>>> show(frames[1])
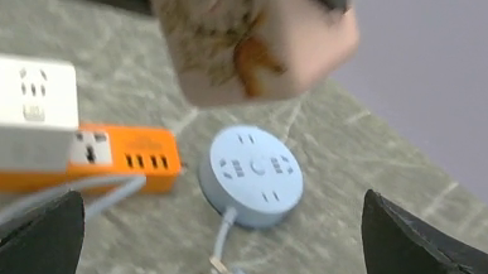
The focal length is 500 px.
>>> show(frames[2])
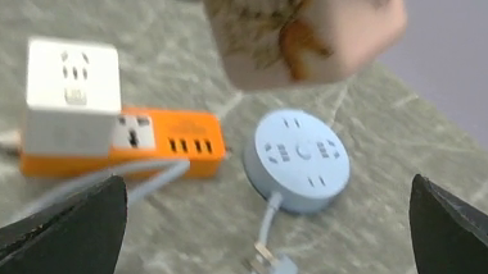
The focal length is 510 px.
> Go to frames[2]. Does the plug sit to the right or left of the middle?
left
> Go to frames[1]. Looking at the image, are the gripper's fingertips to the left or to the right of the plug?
right
